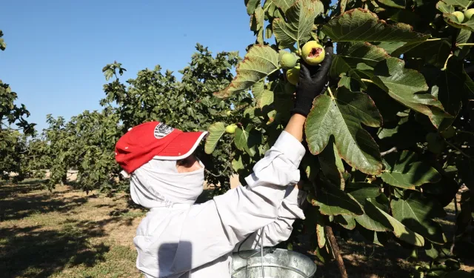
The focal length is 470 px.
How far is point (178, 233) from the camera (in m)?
1.326
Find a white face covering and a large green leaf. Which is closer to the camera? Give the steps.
White face covering: pixel (165, 184), depth ≈ 144.4 cm
Large green leaf: pixel (367, 28), depth ≈ 101.3 cm
Comparison: 101.3 < 144.4
Closer to the camera: large green leaf
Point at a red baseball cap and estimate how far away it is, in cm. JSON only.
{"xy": [155, 144], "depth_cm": 144.2}
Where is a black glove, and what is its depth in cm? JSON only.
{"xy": [312, 83], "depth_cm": 110.9}
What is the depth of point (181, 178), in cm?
146.1
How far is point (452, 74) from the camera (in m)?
1.220
